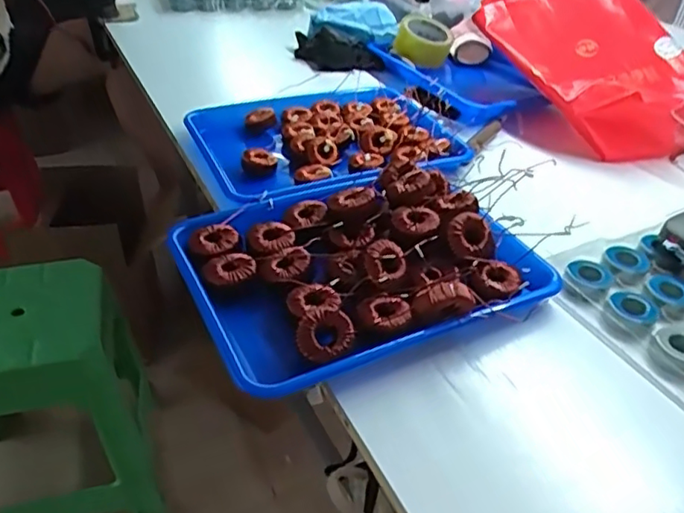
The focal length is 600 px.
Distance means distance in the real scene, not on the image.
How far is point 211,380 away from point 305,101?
0.918 m

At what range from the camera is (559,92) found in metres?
0.815

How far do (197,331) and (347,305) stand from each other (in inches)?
41.41

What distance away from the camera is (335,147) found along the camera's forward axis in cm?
76.5

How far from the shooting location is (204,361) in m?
1.538

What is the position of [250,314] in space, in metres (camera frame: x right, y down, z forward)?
(-0.085, 0.054, 0.553)

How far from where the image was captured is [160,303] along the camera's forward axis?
4.787ft

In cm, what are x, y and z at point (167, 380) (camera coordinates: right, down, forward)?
(-44.2, 31.4, 150.8)

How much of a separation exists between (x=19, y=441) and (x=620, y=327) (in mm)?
1255

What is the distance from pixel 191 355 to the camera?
1538 mm

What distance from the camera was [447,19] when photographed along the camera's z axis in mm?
1125

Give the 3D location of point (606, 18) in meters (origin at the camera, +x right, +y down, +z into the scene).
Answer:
(0.412, -0.371, 0.928)

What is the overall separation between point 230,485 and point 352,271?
0.870m

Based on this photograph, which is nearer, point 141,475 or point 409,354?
point 409,354

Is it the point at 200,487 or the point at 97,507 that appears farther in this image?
the point at 200,487

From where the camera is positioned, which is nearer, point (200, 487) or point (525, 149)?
point (525, 149)

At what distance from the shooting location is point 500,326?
1.780ft

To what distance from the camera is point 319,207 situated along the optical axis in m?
0.642

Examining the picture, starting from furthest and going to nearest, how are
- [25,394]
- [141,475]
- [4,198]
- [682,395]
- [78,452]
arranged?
[4,198]
[78,452]
[141,475]
[25,394]
[682,395]

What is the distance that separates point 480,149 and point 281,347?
425mm

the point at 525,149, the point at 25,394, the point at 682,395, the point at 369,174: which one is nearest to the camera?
the point at 682,395

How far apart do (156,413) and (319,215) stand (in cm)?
92.1

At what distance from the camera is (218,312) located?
0.553m
